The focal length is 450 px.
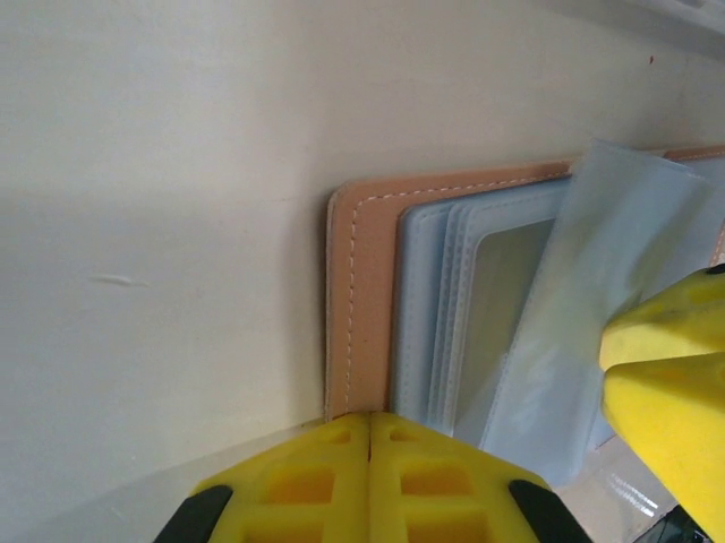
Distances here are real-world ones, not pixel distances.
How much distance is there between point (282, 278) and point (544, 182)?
59 mm

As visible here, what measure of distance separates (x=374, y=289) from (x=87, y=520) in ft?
0.190

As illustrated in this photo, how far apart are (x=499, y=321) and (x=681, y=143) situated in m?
0.089

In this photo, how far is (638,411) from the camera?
3.82 inches

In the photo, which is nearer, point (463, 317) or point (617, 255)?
point (463, 317)

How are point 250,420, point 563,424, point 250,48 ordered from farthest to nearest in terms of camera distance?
point 563,424 > point 250,420 > point 250,48

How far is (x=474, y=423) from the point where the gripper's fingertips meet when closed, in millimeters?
26

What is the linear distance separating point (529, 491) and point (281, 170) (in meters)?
0.058

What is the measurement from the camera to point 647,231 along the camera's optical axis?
11.6 cm

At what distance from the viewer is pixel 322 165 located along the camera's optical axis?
0.229 feet

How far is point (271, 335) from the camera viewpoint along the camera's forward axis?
0.075 meters

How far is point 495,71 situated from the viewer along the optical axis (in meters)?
0.083

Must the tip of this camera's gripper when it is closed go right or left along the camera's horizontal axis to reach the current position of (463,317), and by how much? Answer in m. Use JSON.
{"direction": "right", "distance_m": 0.018}

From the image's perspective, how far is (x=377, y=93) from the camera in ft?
0.233

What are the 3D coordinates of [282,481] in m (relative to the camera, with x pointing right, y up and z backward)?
(-0.013, -0.034, -0.071)

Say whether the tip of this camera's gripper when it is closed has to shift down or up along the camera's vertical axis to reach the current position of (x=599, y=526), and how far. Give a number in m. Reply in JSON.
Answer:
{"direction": "down", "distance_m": 0.092}

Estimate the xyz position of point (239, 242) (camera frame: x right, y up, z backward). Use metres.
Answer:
(-0.018, 0.004, -0.067)

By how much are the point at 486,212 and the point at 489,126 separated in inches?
0.72

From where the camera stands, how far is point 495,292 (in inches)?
3.60

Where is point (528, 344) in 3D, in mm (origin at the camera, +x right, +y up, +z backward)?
(39, -17, -105)

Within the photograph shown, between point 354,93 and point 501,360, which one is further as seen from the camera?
point 501,360

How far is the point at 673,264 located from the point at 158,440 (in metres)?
0.154

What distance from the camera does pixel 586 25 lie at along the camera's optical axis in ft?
0.302

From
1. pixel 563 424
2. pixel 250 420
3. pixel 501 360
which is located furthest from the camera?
pixel 563 424

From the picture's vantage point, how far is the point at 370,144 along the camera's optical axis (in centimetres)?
7.3

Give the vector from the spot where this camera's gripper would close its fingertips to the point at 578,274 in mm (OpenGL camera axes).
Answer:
(50, 34, -12)

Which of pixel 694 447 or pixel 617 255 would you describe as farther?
pixel 617 255
